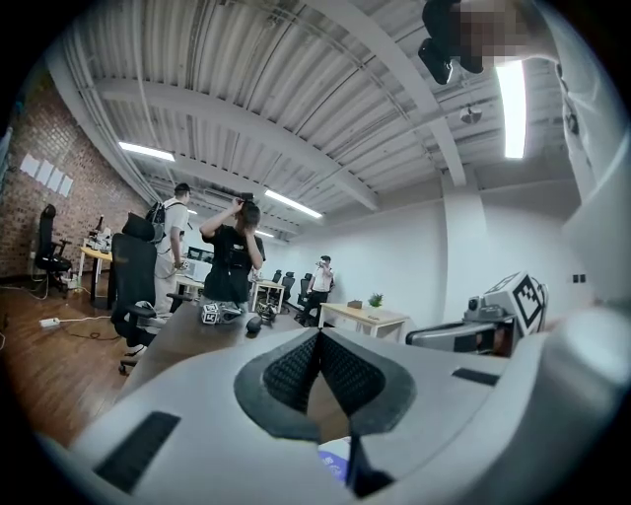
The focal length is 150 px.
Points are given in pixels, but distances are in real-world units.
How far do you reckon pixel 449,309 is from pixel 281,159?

335.7 centimeters

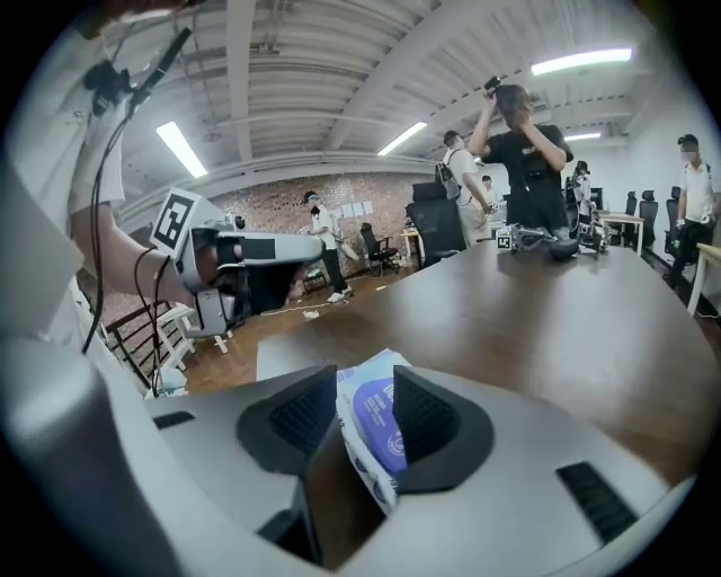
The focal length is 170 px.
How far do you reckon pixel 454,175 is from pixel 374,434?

196.8 centimeters

